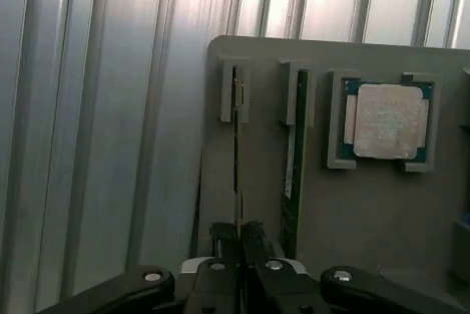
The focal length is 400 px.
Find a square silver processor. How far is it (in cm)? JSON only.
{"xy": [387, 114], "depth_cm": 22.8}
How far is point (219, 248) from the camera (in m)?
0.126
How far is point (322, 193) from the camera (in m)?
0.243
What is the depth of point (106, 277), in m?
0.251
